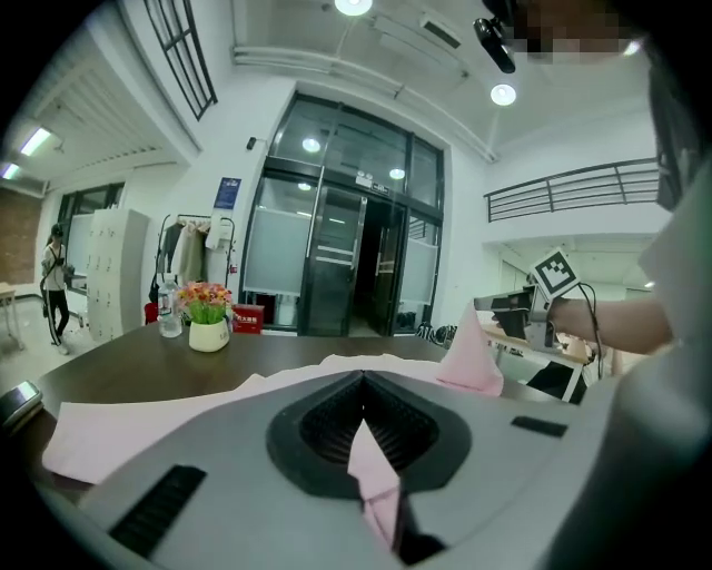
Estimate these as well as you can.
Operator: distance from camera to the surface at (x=329, y=158)? Reply in plain English.
Robot: It's about 249 cm away.
Operator: Judging from the image, how far is the surface at (x=268, y=204) from the surface at (x=226, y=367)? Reply in plain English.
Robot: About 263 cm apart.
Operator: Say whether the surface at (x=300, y=219) is located less than 500 cm from the camera that shot this. Write 1 for yes and 0 for no.
Robot: 1
Operator: Looking at this photo, is the surface at (x=268, y=204) or the surface at (x=378, y=282) farther from where the picture was taken? Reply in plain English.
Robot: I think the surface at (x=378, y=282).
Operator: The surface at (x=497, y=168) and the surface at (x=226, y=367): which one is nearer to the camera? Reply in plain English.
Robot: Going with the surface at (x=226, y=367).
Operator: How far off is the surface at (x=337, y=266) from whoever took this picture? Reply in plain English.
Robot: I'd estimate 264 cm.
